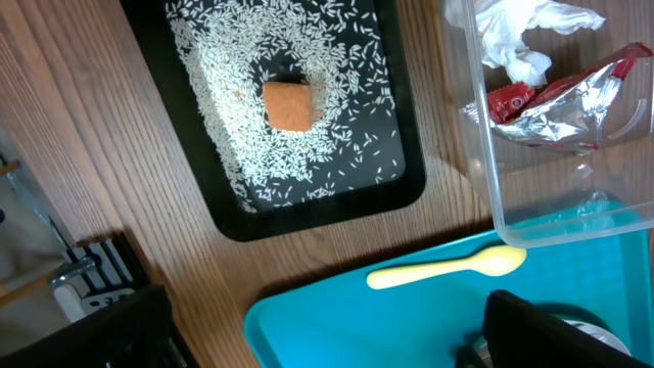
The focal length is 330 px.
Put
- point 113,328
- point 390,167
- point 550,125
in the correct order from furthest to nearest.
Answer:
point 390,167, point 550,125, point 113,328

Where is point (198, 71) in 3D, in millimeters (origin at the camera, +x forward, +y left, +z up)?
(282, 111, 97)

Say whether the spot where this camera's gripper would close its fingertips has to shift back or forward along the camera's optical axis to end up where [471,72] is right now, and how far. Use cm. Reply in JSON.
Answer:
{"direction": "forward", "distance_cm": 9.5}

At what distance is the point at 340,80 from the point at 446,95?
9.2 centimetres

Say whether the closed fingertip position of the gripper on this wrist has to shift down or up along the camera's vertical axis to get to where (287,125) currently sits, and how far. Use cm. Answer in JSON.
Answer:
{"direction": "up", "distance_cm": 8.3}

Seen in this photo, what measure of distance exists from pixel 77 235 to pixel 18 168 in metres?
1.311

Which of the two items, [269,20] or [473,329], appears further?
[473,329]

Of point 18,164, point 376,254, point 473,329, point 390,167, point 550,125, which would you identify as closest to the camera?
point 550,125

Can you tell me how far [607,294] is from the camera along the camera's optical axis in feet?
1.127

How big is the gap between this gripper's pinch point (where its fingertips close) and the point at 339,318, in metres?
0.300

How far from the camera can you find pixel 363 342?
38.2 cm

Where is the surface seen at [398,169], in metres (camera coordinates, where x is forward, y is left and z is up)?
(0.307, -0.064, 0.015)

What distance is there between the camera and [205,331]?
39.3 centimetres

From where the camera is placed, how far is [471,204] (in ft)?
1.047

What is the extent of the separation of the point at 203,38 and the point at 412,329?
360 mm

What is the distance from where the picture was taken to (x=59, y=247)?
4.587 ft

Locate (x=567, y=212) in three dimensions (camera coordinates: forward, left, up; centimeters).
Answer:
(31.3, -22.8, -2.6)

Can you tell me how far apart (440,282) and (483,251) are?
56mm

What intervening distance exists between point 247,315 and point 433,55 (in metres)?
0.316

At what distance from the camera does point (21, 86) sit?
0.299m

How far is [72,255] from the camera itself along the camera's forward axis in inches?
13.33

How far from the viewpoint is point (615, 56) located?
21.4cm

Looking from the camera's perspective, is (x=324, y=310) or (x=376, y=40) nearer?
(x=376, y=40)

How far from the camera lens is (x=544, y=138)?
0.857 feet

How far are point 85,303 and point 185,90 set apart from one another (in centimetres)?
25.6

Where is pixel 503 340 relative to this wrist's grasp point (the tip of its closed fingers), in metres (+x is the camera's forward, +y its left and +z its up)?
(-0.009, -0.047, -0.007)

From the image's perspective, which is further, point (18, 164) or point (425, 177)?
point (18, 164)
